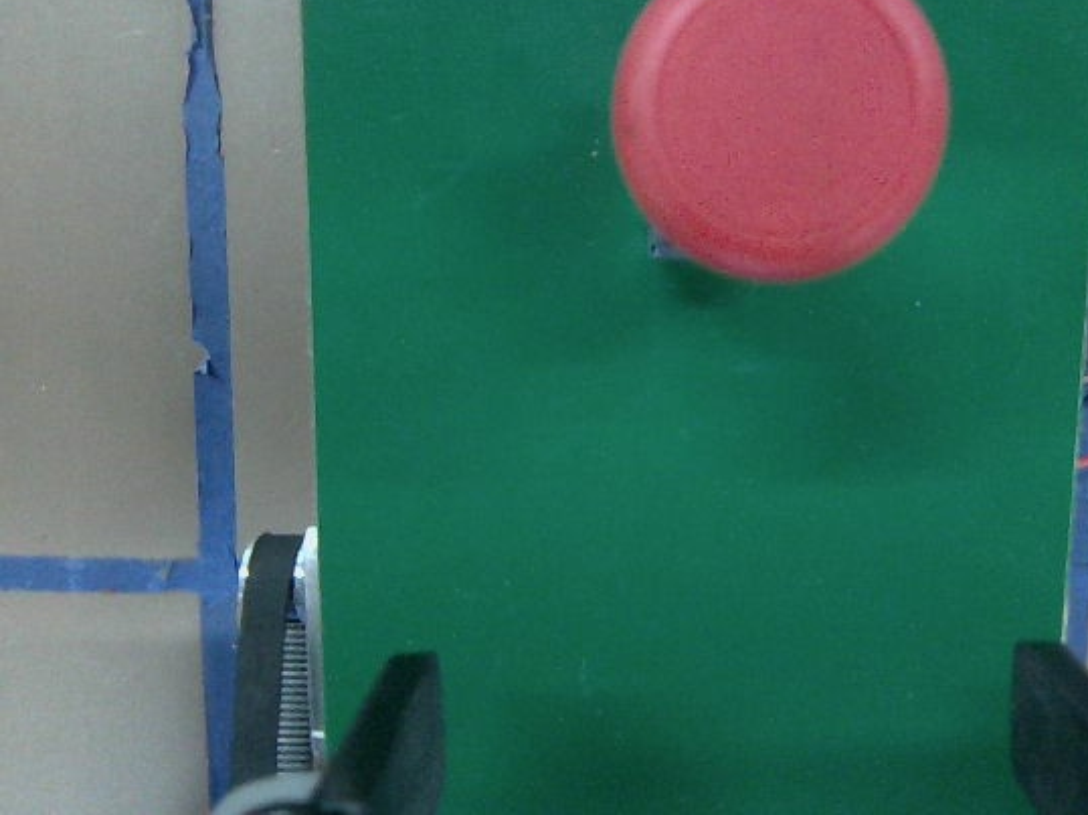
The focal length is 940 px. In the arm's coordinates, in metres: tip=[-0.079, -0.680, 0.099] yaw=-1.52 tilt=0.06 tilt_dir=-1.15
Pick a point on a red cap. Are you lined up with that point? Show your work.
Red cap: at (779, 106)
Going straight down, the gripper lands at: (703, 607)
Error right in the image ≈ 0.007 m
Error up in the image ≈ 0.090 m
Image right, in the arm's axes = (cos(yaw), sin(yaw)) = (cos(-1.52), sin(-1.52)) = (0.051, -0.999)
Image up, in the arm's axes = (-sin(yaw), cos(yaw)) = (0.999, 0.051)
Move = error right · image right + error up · image up = 0.007 · (0.051, -0.999) + 0.090 · (0.999, 0.051) = (0.090, -0.002) m
Target = tip + move = (-0.079, -0.680) + (0.090, -0.002) = (0.011, -0.682) m
Distance to move = √(0.090² + (-0.002)²) = 0.090 m
Lined up (within 0.02 m)? 0.090 ≥ 0.02, so no
